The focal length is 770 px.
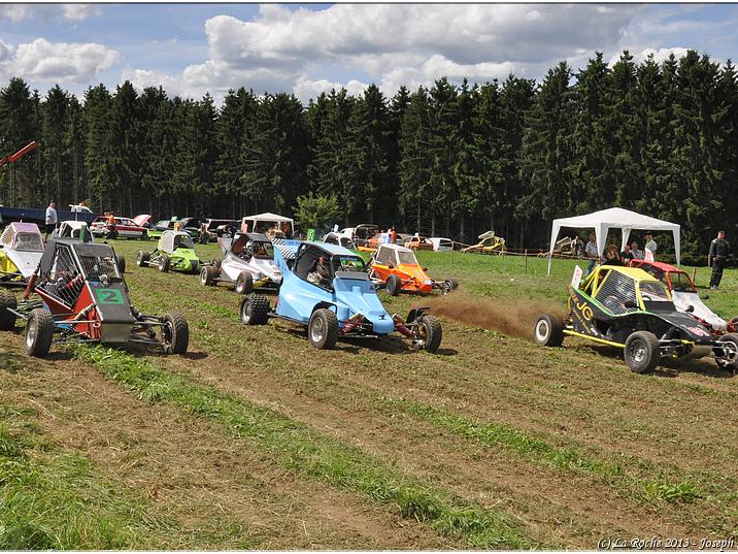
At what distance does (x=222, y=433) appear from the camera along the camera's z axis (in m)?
8.25

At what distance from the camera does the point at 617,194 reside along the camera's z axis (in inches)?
1974

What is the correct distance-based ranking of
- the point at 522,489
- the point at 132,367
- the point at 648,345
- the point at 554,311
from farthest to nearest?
1. the point at 554,311
2. the point at 648,345
3. the point at 132,367
4. the point at 522,489

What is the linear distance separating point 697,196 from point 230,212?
4734 cm

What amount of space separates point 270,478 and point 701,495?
3.99m

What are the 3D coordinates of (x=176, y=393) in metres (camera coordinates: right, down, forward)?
(-2.39, 1.45, 9.57)

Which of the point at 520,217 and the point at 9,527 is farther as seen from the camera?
the point at 520,217

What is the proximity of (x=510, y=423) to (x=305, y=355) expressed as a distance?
15.2 feet

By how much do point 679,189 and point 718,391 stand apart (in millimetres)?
39411

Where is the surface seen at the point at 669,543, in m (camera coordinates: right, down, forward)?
(2.39, 2.12, 6.11)

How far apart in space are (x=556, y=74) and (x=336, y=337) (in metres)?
48.2

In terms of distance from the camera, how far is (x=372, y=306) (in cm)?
1412

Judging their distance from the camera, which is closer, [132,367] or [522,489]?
[522,489]

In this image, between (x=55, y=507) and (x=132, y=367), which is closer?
(x=55, y=507)

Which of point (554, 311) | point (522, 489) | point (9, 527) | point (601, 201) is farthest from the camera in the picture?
point (601, 201)

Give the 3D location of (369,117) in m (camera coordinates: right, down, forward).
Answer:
(0.04, -13.78, 66.38)

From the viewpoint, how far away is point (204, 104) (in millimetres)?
76821

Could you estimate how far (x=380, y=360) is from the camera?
12975 mm

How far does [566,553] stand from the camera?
5.71 m

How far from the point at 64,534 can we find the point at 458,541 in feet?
9.41

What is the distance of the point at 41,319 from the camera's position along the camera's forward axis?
36.8ft

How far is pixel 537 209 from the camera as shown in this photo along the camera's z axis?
56621mm

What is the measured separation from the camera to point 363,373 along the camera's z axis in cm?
1193
